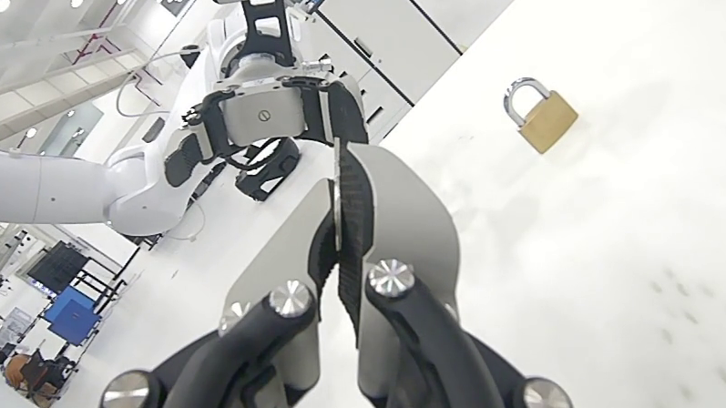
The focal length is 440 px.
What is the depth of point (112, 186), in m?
0.544
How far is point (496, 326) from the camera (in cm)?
28.9
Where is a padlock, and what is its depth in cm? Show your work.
Pixel: (552, 115)
Edges: (519, 128), (555, 92)
Apparent size = √((555 - 519)² + (128 - 92)²) = 51 px
Physical size ≈ 4.0 cm
Depth = focal length · physical size / apparent size = 440 · 4.0 / 51 = 34.5 cm
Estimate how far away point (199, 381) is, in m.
0.066
